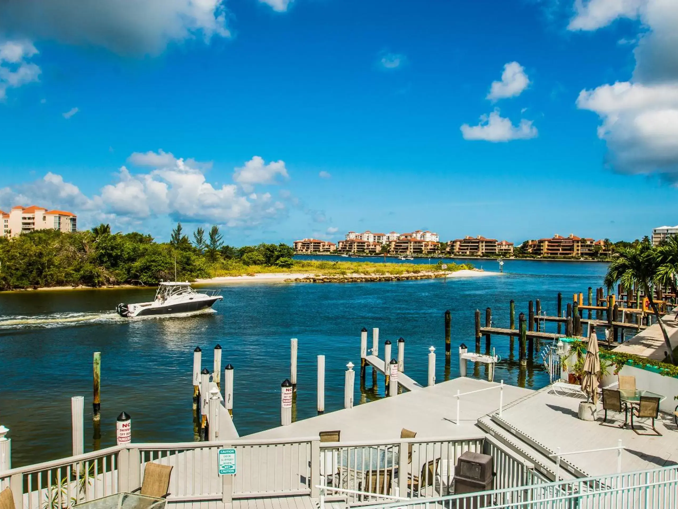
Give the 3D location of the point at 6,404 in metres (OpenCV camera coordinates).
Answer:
(-13.40, 6.07, 21.56)

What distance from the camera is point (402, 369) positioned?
75.6ft

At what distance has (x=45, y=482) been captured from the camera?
13.9 m

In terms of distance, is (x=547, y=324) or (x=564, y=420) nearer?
(x=564, y=420)

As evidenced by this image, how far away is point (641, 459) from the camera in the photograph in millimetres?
9500

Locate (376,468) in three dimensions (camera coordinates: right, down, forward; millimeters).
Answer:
(695, 3984, 9741)

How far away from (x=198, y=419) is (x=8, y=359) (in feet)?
56.5

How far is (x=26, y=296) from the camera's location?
65878 mm

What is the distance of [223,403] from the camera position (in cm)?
1909

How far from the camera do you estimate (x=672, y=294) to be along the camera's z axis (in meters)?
46.8

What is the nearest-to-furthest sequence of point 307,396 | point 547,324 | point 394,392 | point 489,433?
point 489,433, point 394,392, point 307,396, point 547,324

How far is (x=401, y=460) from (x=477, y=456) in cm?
133

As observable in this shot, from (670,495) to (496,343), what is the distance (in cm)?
3216

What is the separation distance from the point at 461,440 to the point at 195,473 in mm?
5133

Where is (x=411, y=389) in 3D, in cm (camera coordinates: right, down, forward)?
(274, 509, 1971)

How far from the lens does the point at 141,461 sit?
11.4m

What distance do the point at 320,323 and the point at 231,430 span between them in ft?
96.1

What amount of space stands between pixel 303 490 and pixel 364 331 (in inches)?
597

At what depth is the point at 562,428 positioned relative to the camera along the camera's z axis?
37.2ft

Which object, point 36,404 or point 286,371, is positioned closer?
point 36,404

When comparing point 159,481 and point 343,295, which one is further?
point 343,295

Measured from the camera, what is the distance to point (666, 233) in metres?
22.6

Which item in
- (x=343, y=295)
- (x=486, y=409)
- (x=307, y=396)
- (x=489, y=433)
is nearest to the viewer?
(x=489, y=433)
